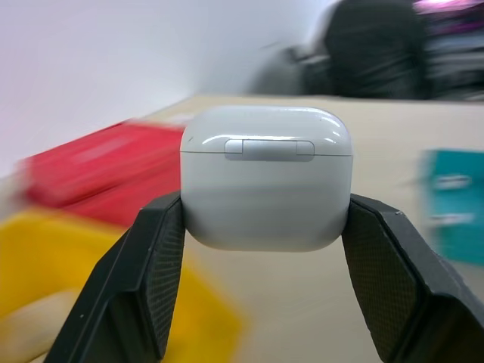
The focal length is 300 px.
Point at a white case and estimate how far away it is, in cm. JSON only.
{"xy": [267, 178], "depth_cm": 8.6}
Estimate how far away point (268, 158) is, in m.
0.09
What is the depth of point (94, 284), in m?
0.06
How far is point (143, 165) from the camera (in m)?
0.34
